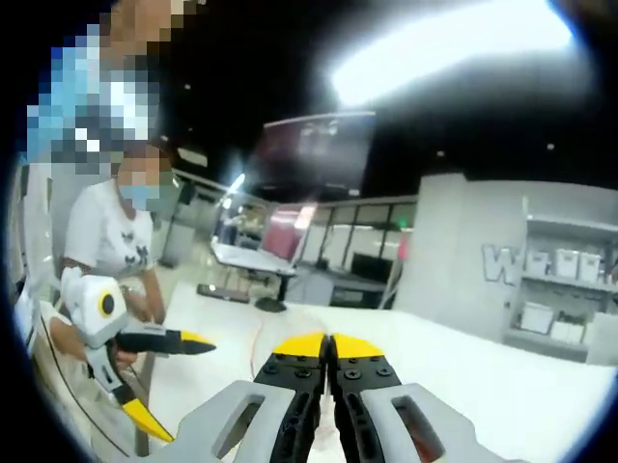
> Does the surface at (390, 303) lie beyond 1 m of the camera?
yes
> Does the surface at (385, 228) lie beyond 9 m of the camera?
no
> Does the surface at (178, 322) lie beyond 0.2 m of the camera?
yes
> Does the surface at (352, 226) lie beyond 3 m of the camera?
yes
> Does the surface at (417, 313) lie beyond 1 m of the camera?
yes
